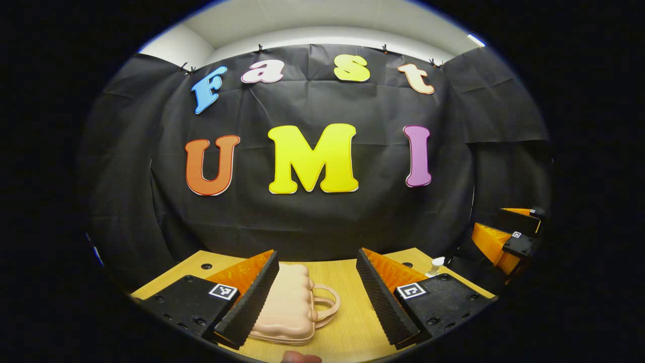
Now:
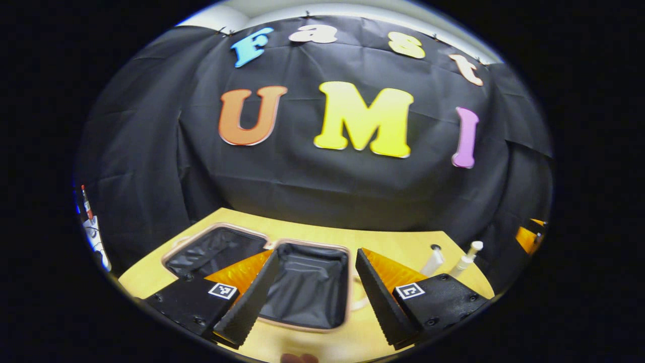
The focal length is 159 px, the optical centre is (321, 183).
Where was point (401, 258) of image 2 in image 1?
hidden
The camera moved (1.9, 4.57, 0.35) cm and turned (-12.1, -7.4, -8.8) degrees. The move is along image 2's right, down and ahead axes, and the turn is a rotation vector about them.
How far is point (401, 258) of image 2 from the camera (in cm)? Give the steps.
In image 1: hidden, so can't triangulate
Depth by eye ≈ 43.2 cm
